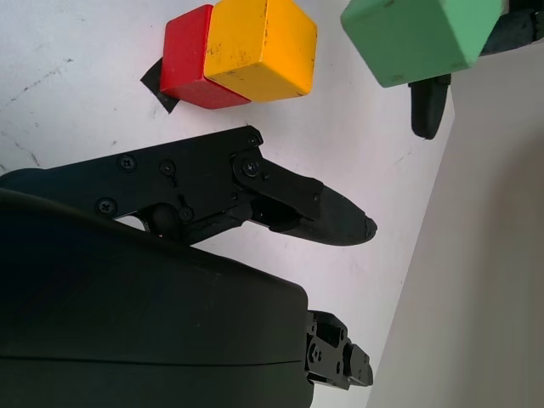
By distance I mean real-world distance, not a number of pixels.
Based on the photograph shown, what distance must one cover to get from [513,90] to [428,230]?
65.1 centimetres

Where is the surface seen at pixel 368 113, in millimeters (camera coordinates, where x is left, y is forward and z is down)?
(-133, 497, -137)

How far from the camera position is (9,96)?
170 mm

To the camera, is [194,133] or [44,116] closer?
[44,116]

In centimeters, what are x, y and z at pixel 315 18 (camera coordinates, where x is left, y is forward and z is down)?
(-4.1, 37.4, -21.0)

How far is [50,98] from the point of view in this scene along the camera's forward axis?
0.183 metres

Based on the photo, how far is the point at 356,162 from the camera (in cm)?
47.9

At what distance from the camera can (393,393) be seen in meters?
0.805

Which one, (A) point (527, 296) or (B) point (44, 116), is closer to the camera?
(B) point (44, 116)

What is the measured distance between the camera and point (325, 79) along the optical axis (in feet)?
1.313

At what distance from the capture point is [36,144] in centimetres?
18.0

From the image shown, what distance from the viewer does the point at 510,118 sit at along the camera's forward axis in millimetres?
1111

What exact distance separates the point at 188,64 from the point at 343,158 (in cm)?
27.8

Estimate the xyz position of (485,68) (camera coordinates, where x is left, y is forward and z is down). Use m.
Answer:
(-0.821, 1.316, -0.544)

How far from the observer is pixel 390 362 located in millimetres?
847

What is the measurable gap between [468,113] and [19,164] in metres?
1.347

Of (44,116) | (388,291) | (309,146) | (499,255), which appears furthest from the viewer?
(499,255)

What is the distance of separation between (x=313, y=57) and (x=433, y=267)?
871 millimetres

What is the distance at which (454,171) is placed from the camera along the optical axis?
1.073 metres

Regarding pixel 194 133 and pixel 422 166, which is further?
pixel 422 166

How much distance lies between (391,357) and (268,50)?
0.876 meters

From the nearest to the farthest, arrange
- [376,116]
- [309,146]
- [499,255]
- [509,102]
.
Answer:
[309,146] < [376,116] < [499,255] < [509,102]

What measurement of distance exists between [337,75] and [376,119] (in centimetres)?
13.0
